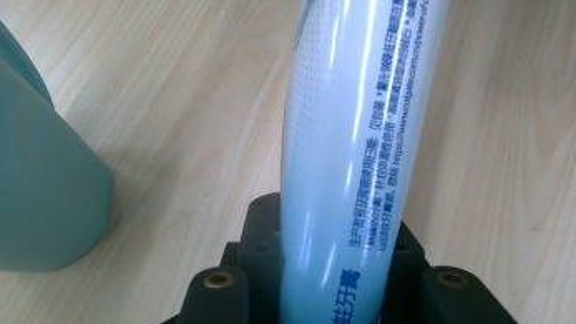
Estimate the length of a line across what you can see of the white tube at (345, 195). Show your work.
Actual size: about 2.6 cm
Edge pixels: (283, 182), (402, 207)
Size in pixels = sqrt((402 - 283)^2 + (207 - 182)^2) = 122 px
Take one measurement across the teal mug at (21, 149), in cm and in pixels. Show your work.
Actual size: about 10.9 cm
Edge pixels: (21, 49), (21, 269)
Size in pixels = 269 - 49 = 220 px
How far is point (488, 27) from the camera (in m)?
0.220
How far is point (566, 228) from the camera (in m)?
0.176
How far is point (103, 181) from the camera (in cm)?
18.9
